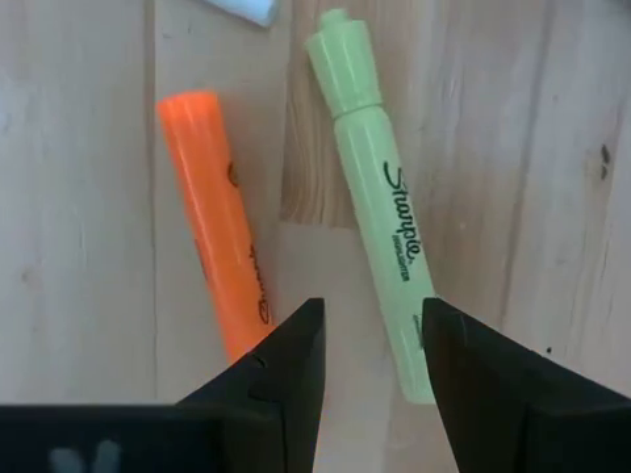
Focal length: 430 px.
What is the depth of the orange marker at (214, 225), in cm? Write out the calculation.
Real span: about 1.7 cm
Edge pixels: (192, 231), (246, 217)
Span in pixels = sqrt((246 - 192)^2 + (231 - 217)^2) = 56 px
Distance from the camera = focal length * real span / span in pixels = 430 * 1.7 / 56 = 13.1 cm
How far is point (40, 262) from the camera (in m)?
0.153
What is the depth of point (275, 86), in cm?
13.6
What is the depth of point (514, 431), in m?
0.062
